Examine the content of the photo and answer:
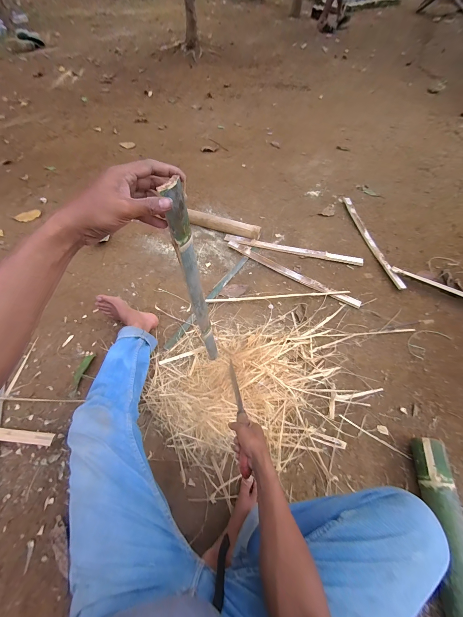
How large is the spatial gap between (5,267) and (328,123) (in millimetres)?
2503

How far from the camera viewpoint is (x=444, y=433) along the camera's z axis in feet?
2.566

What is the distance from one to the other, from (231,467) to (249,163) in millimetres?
1696

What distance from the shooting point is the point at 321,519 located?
43.2 centimetres

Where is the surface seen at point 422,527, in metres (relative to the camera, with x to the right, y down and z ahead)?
(0.286, 0.329, 0.371)

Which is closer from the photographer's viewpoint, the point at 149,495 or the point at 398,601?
the point at 398,601

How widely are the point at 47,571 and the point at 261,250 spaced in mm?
1241

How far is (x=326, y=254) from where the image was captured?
1182 mm

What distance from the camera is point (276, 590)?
33.2 centimetres

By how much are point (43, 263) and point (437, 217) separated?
180.3 centimetres

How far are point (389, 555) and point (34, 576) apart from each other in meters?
0.764

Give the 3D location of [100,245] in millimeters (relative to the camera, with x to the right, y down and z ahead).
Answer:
(-650, -313, 1225)

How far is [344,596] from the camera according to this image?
35.5 cm

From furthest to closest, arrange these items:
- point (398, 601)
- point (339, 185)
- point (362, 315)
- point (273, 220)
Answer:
point (339, 185), point (273, 220), point (362, 315), point (398, 601)

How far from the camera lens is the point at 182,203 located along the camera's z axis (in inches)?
13.87

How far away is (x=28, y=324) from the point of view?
28.1cm

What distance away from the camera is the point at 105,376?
683 mm

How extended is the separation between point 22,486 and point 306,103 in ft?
9.991

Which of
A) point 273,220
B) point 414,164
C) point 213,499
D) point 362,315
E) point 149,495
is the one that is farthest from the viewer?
point 414,164

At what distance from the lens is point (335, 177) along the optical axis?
158.2cm

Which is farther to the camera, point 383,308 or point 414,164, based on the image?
point 414,164

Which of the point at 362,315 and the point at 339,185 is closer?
the point at 362,315

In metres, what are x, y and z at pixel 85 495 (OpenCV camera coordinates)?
(-0.288, 0.370, 0.488)
